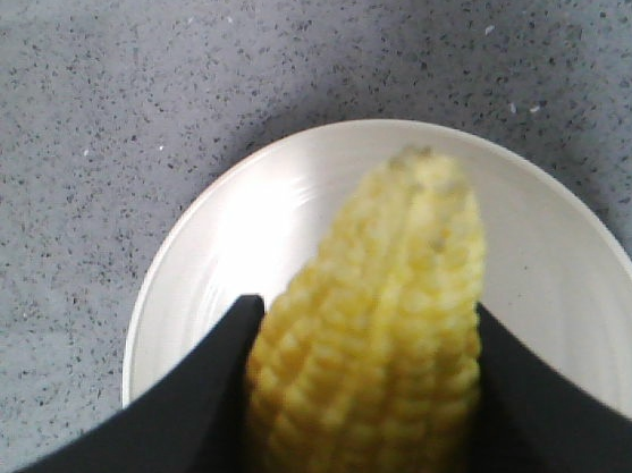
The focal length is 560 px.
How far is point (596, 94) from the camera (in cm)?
22.0
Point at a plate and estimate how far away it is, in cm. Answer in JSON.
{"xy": [565, 289], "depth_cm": 19.7}
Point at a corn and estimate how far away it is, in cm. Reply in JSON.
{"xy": [361, 383], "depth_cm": 8.2}
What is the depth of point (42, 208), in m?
0.276
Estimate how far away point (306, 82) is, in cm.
24.9
